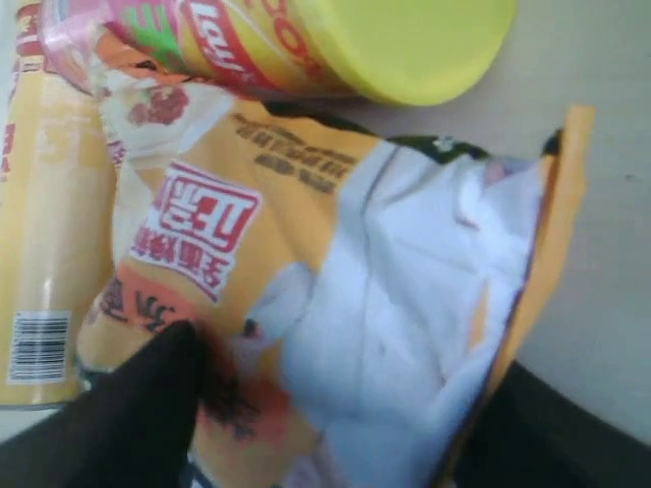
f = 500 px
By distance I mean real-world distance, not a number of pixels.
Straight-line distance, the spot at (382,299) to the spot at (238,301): 2.9 centimetres.
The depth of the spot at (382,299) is 7.5 centimetres.
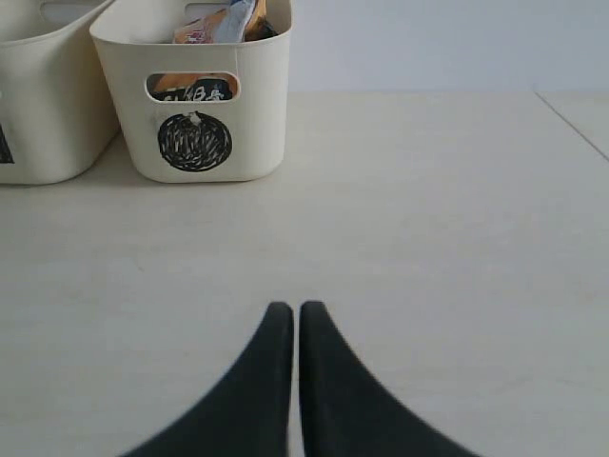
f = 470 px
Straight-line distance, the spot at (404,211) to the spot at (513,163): 16.2 centimetres.
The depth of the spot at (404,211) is 44.2 centimetres.
